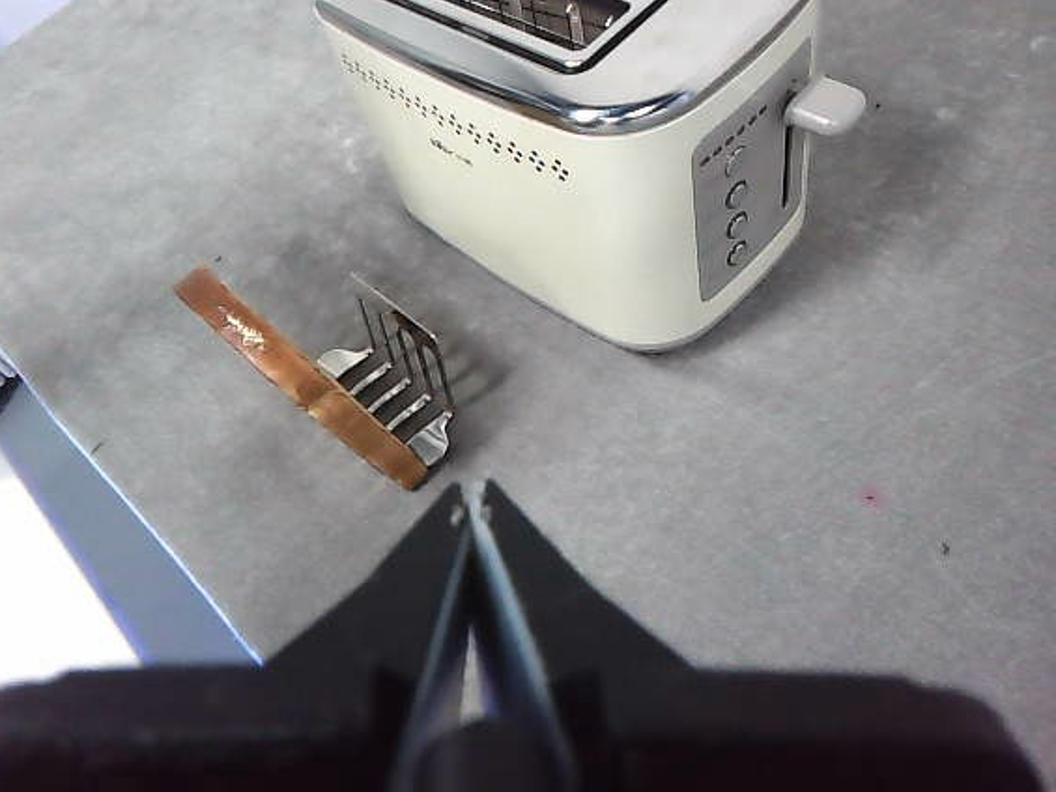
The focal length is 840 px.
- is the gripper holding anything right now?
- Nothing, jaws look closed and empty
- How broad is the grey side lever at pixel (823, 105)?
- about 1.1 inches
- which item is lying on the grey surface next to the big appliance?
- A slotted metal tool with a brown wood-look handle is lying next to it.
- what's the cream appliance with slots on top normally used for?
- It's a toaster, used for browning slices of bread.
